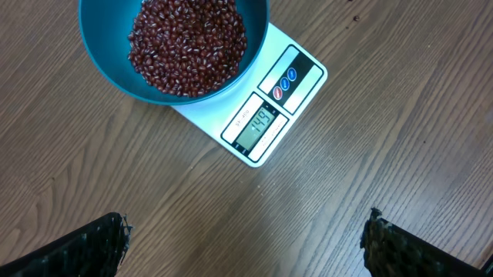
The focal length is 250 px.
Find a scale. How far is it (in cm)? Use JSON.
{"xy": [247, 118], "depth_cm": 29.9}
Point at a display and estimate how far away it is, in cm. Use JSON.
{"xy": [263, 119], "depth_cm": 30.1}
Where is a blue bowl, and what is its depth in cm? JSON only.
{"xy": [106, 15], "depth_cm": 24.5}
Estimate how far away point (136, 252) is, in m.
0.310
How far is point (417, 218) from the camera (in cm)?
31.6
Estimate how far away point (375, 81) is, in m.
0.322
